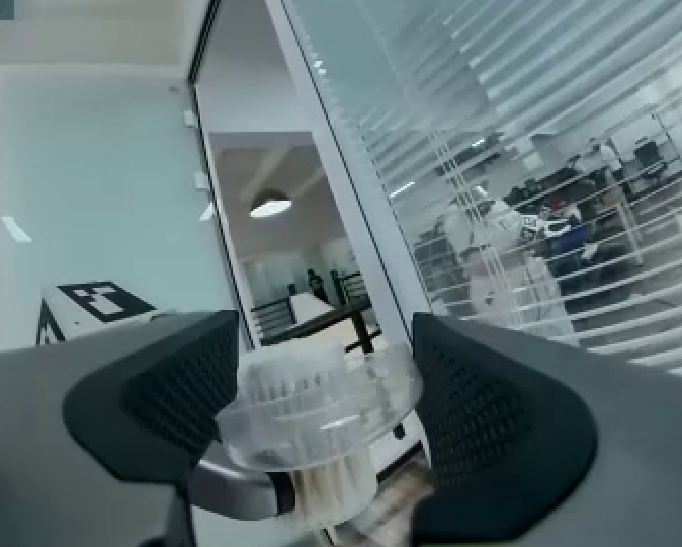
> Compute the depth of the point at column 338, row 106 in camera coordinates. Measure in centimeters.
Around 47.6 cm.
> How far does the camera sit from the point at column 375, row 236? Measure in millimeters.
490 mm from the camera.
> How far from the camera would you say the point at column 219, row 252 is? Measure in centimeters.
About 128.8 cm from the camera.
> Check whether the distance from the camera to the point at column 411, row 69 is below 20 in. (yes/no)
Yes
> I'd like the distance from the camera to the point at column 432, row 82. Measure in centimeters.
The camera is 34.0 cm from the point at column 432, row 82.
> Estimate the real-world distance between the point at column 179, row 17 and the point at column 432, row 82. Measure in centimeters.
About 183.4 cm apart.
